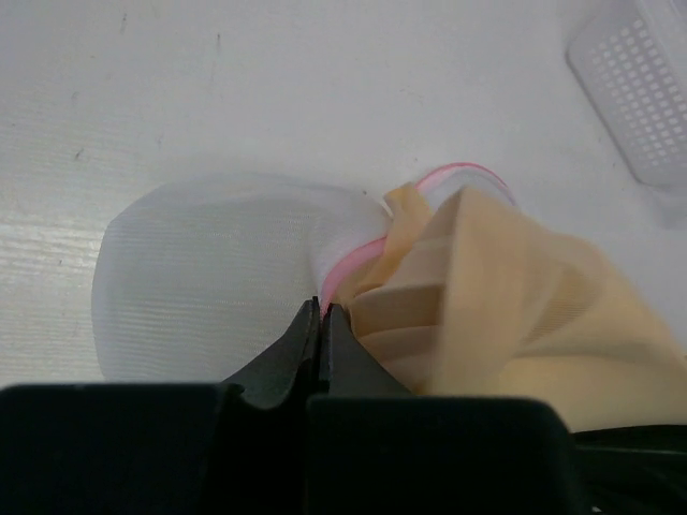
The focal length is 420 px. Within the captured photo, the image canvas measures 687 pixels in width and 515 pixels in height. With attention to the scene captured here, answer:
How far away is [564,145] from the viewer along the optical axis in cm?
46.6

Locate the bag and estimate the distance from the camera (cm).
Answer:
(204, 284), 28.9 cm

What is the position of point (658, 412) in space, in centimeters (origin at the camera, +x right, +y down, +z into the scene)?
(9.2, 4.4, 12.1)

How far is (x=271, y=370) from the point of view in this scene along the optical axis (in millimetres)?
86

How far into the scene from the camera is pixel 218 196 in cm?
30.1

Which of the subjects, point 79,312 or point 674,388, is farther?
point 79,312

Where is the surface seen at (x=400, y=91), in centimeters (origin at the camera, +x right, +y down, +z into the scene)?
(5.4, -15.4, 38.3)

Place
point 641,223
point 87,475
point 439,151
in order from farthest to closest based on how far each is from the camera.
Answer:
point 641,223 → point 439,151 → point 87,475

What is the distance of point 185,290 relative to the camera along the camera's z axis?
0.28 m

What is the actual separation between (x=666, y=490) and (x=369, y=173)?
28.1 centimetres

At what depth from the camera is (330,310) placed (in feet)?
0.44

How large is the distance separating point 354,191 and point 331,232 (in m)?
0.04

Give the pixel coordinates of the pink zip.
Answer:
[346, 265]

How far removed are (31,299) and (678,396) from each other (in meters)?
0.31

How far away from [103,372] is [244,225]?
0.429 feet

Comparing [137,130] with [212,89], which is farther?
[212,89]

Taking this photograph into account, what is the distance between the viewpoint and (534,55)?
467mm

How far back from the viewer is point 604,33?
0.43m

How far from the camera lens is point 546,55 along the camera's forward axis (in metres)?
0.48
